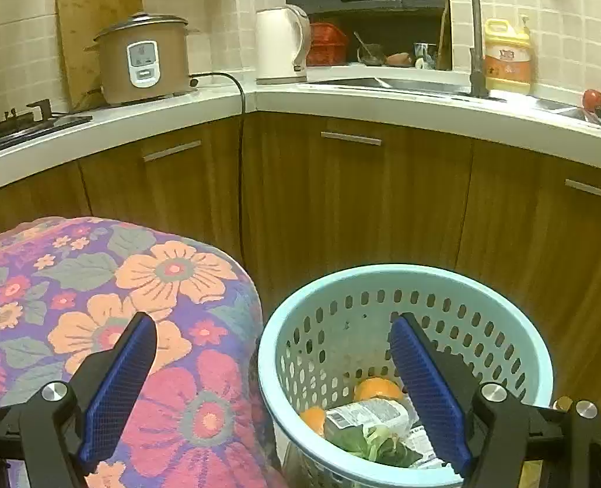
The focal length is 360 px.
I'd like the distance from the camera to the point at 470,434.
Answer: Around 64 millimetres.
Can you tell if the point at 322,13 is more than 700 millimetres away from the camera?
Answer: Yes.
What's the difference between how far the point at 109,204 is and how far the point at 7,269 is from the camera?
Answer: Around 299 millimetres.
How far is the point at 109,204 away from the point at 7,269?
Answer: Around 319 millimetres.
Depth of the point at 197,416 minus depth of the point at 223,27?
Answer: Around -997 millimetres.
